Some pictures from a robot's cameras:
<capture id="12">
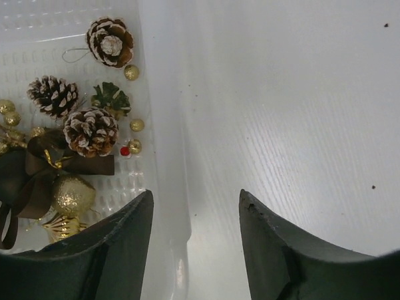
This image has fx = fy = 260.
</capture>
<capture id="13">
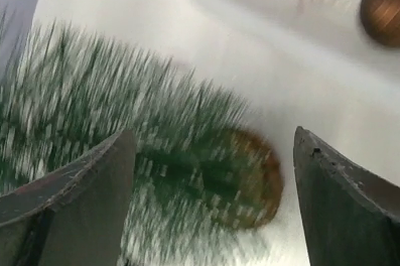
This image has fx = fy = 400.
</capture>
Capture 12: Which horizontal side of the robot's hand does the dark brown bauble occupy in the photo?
left
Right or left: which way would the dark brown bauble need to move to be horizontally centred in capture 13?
left
